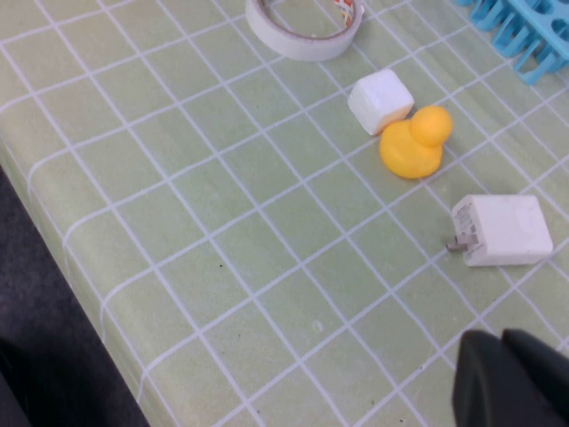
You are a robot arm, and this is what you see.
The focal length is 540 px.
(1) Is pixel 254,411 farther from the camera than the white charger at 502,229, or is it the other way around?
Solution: the white charger at 502,229
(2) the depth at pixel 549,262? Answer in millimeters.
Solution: approximately 410mm
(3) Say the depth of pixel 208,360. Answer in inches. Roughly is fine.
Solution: approximately 13in
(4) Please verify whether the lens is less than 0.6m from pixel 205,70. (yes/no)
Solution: yes
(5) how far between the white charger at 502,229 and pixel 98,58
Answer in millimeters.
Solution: approximately 312mm
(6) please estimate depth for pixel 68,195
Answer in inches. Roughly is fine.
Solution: approximately 14in
